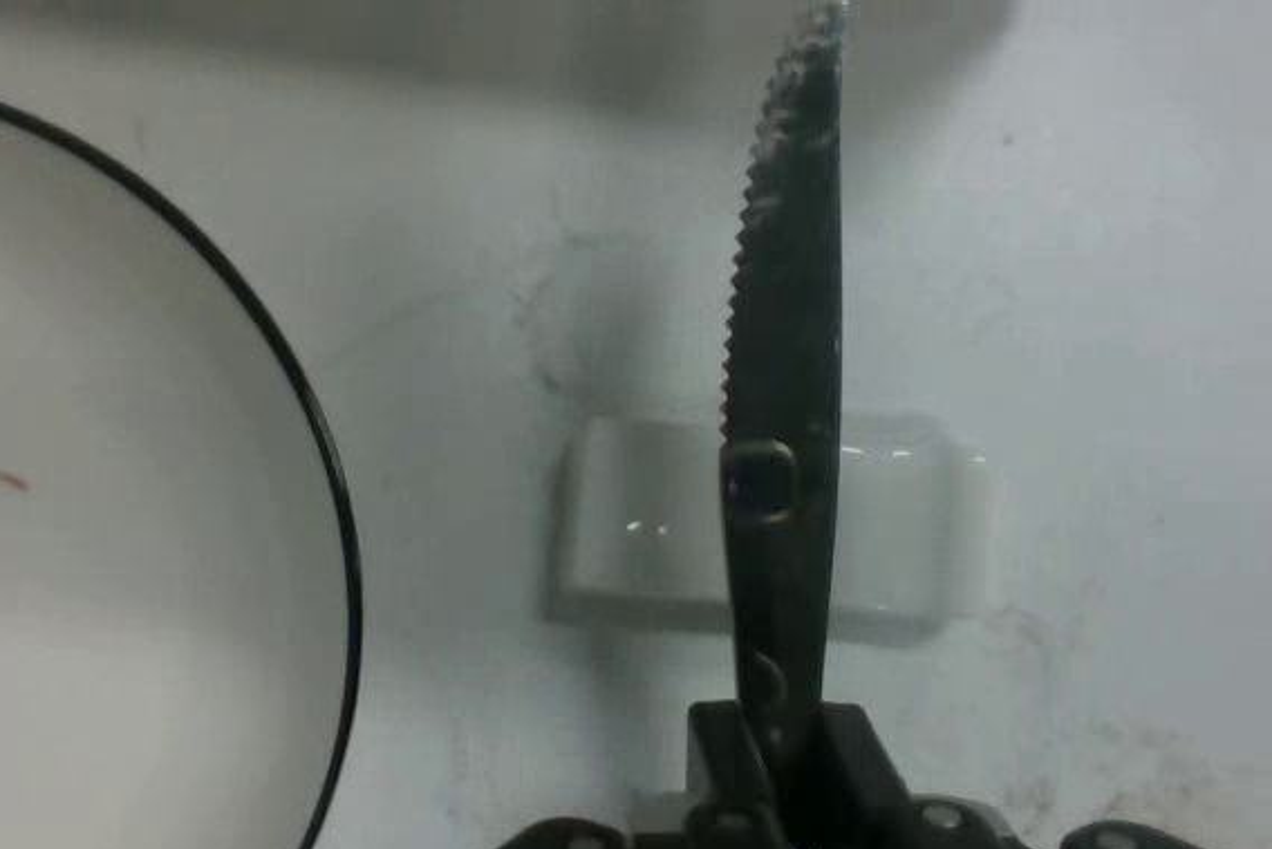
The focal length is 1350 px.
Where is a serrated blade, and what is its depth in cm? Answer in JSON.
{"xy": [782, 364], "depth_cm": 17.3}
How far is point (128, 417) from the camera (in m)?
0.240
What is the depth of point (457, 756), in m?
0.243
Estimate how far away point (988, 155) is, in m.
0.252
